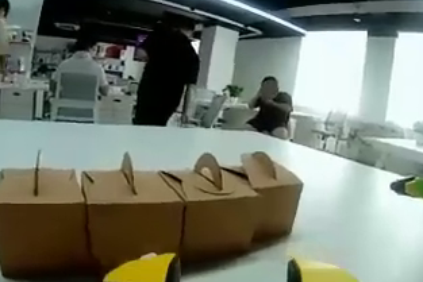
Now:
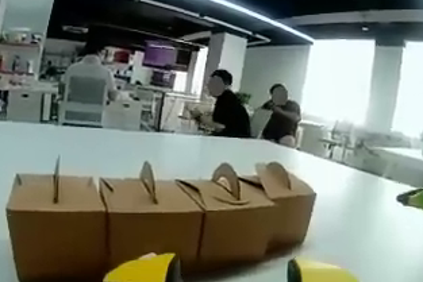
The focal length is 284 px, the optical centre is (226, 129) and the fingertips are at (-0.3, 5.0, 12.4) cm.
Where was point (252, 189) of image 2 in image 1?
[236, 179]
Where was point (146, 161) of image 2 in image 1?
[126, 152]
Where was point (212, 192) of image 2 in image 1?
[194, 182]
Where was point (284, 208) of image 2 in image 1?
[269, 198]
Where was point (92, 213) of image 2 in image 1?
[72, 205]
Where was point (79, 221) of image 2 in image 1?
[59, 214]
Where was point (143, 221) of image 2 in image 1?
[124, 213]
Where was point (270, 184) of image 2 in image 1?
[255, 174]
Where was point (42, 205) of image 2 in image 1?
[22, 198]
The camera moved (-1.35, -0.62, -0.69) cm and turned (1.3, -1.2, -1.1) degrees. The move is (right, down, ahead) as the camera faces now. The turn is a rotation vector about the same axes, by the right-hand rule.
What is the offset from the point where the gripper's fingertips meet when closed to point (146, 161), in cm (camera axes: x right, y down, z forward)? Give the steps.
Same point in image 1: (126, 152)
Lens distortion: too large to triangulate
Depth by eye: about 30.5 cm
Right of the camera: about -8.9 cm
Down from the camera: about 3.5 cm
From the fingertips = (right, down, depth) - fingertips = (-8.9, 3.5, 30.5) - (-0.3, 5.0, 12.4) = (-8.6, -1.5, 18.1) cm
Between the fingers? no
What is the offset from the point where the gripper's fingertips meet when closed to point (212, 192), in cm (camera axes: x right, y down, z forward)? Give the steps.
Same point in image 1: (194, 182)
Lens distortion: too large to triangulate
Depth by eye: about 33.2 cm
Right of the camera = (x - centre x) * depth / focal length = (212 - 226) * 33.2 / 284 = -1.6 cm
Down from the camera = (y - centre y) * depth / focal length = (192 - 129) * 33.2 / 284 = 7.4 cm
From the fingertips = (right, down, depth) - fingertips = (-1.6, 7.4, 33.2) - (-0.3, 5.0, 12.4) = (-1.3, 2.4, 20.8) cm
Between the fingers? no
